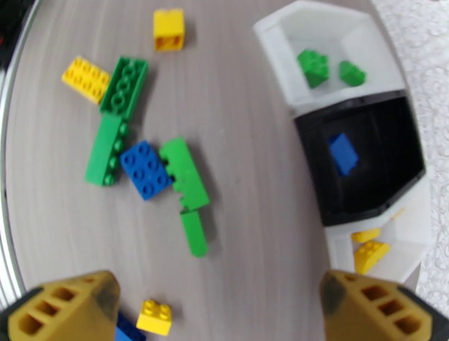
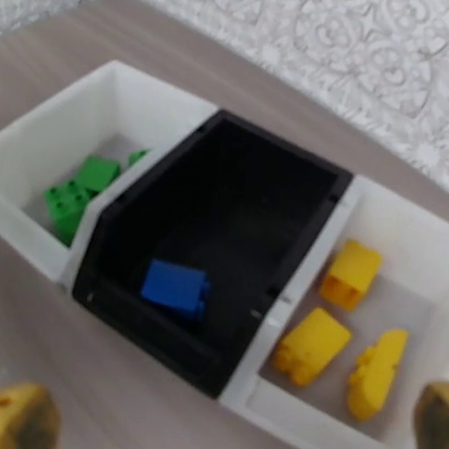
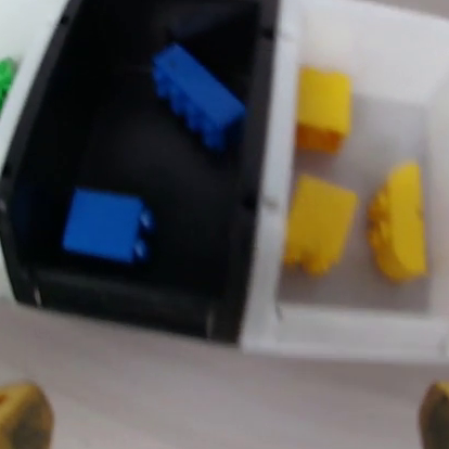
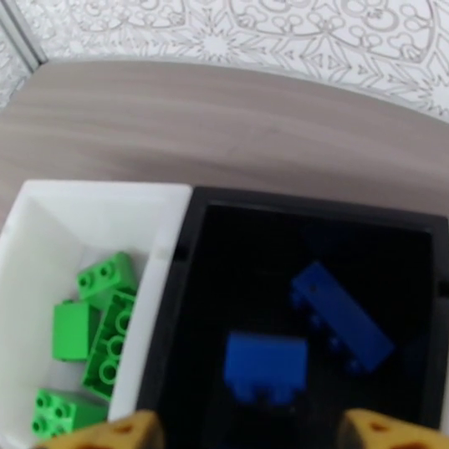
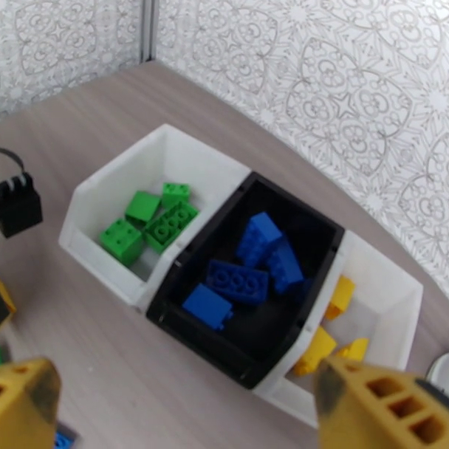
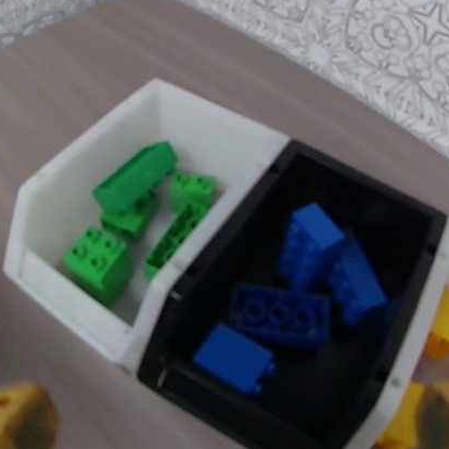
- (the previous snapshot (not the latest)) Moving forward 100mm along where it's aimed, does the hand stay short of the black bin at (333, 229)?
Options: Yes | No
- Yes
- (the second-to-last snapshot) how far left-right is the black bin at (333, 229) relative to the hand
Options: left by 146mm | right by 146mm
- right by 146mm
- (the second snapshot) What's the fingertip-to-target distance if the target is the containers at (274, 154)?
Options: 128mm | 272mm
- 272mm
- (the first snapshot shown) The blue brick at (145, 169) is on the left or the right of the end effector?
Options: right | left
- left
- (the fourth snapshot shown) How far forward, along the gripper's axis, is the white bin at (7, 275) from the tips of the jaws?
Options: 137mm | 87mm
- 87mm
